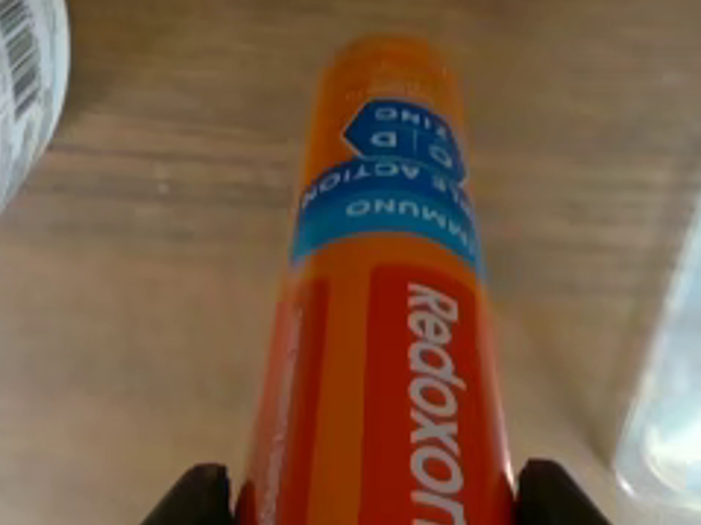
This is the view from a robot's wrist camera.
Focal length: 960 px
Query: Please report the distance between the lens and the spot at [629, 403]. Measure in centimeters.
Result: 25.2 cm from the camera.
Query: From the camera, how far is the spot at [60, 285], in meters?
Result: 0.243 m, roughly.
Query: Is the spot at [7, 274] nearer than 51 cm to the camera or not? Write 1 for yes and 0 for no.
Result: 1
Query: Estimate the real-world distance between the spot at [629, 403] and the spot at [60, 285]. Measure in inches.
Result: approx 5.9 in
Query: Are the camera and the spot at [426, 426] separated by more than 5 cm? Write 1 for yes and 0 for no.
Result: 1
